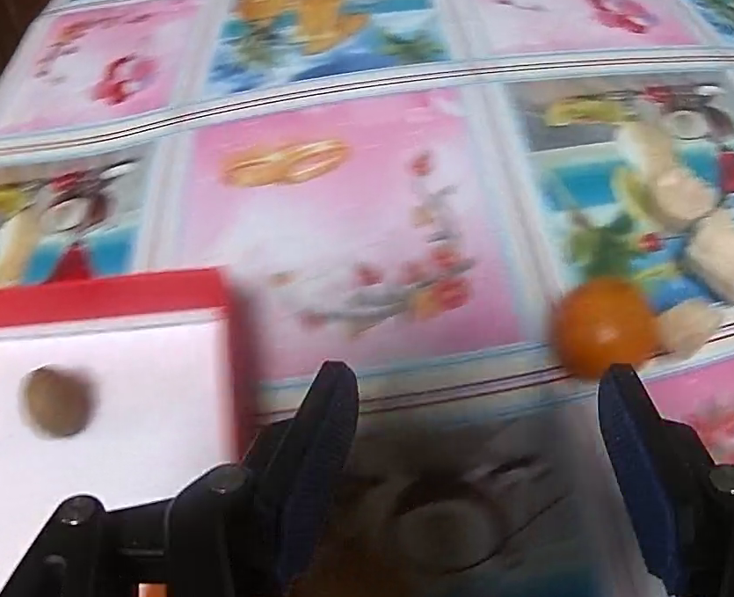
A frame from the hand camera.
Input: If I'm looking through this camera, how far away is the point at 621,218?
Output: 0.187 metres
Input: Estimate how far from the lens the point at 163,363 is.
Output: 0.175 metres
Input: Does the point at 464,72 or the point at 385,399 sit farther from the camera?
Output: the point at 464,72
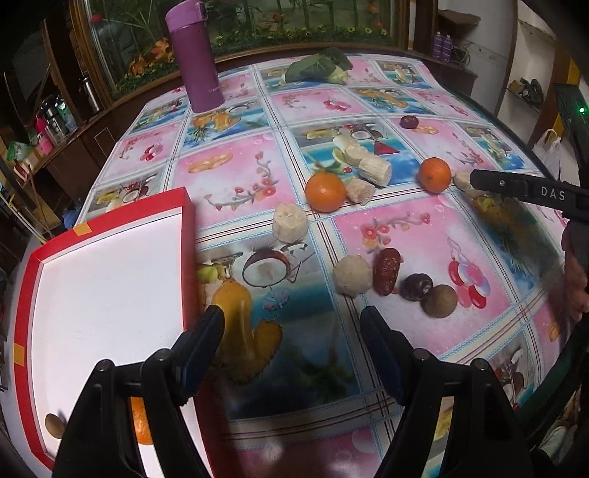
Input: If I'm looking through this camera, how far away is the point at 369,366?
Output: 0.116 metres
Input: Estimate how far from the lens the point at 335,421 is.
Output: 0.100 metres
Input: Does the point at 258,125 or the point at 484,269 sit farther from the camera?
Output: the point at 258,125
